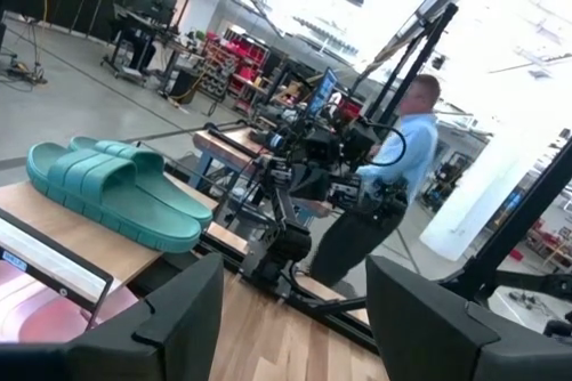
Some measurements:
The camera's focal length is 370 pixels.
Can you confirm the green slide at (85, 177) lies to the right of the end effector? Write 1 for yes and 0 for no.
0
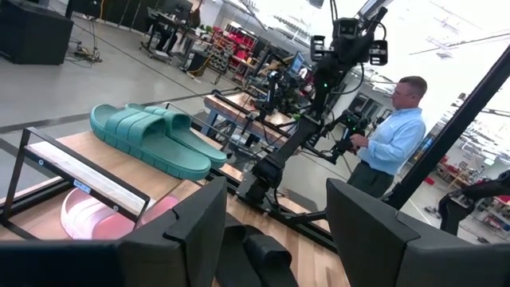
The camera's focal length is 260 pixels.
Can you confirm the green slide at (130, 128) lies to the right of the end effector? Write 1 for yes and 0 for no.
0
